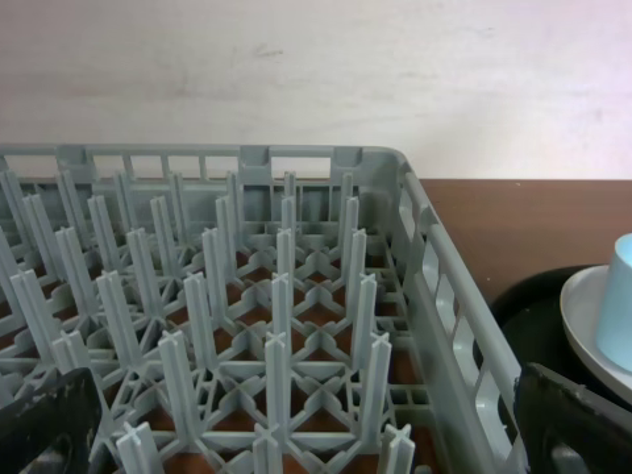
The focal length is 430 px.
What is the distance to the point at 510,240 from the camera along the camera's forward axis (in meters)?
0.487

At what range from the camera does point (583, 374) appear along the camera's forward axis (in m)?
0.313

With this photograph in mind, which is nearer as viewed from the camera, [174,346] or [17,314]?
[174,346]

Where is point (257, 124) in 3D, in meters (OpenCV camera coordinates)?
(-0.083, -0.159, 0.603)

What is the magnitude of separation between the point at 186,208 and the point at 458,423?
1.093 ft

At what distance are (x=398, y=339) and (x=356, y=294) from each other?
1.84 inches

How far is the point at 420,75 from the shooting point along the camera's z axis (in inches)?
22.45

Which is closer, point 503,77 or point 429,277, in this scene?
point 429,277

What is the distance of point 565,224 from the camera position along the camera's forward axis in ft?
1.713

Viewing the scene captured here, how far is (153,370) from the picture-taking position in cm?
29.1

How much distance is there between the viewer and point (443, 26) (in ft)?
1.775

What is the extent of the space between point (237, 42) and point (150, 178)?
0.746 feet

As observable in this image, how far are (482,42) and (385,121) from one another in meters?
0.156

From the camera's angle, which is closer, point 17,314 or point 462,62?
point 17,314

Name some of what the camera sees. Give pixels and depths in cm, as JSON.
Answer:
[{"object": "wall", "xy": [310, 66], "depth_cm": 56.6}]

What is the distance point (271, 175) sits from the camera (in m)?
0.447

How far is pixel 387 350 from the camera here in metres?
0.226

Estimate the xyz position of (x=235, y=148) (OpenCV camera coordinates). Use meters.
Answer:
(-0.082, -0.090, 0.433)
